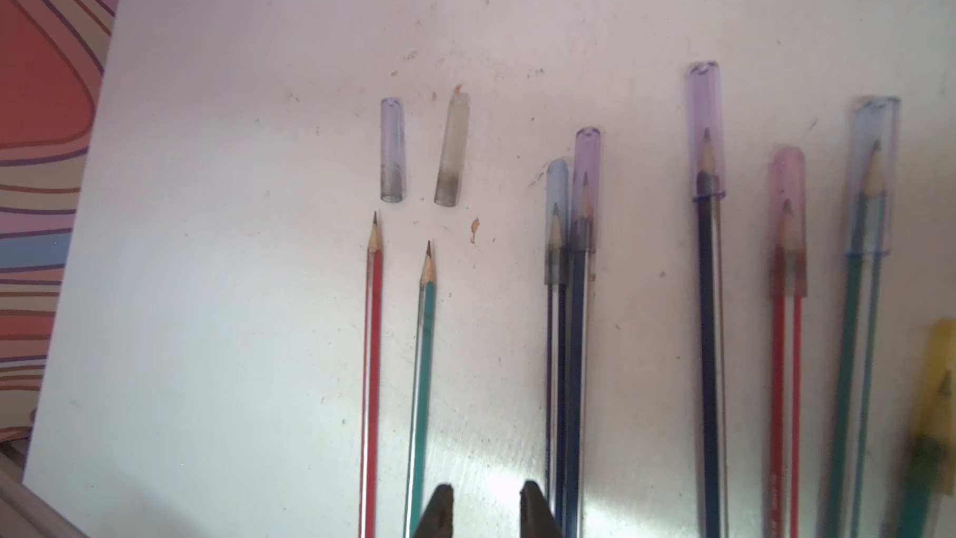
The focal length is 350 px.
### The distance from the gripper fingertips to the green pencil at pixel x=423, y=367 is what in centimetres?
About 7.9 centimeters

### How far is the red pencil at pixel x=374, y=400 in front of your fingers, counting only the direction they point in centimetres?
About 7.1 centimeters

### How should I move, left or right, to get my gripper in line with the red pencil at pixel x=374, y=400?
Left

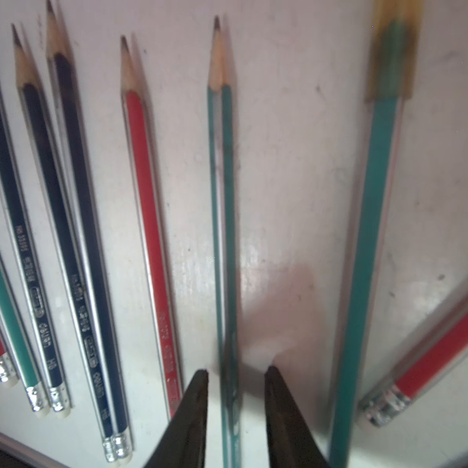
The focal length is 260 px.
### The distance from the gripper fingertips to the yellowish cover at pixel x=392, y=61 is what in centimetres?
About 10.2 centimeters

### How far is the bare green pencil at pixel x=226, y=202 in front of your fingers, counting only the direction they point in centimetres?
About 1.7 centimeters

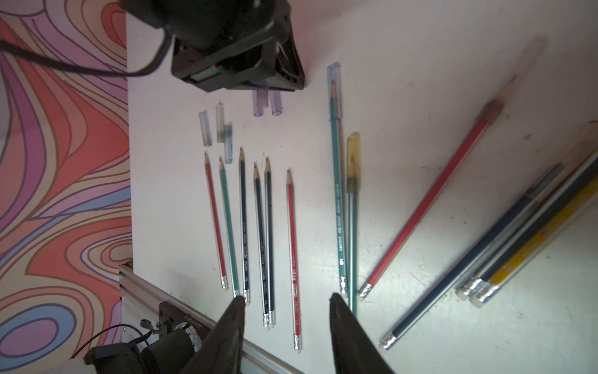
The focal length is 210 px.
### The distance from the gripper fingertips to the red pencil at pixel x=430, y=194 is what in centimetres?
About 13.6 centimeters

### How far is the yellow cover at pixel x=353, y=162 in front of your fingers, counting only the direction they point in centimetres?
About 12.1 centimeters

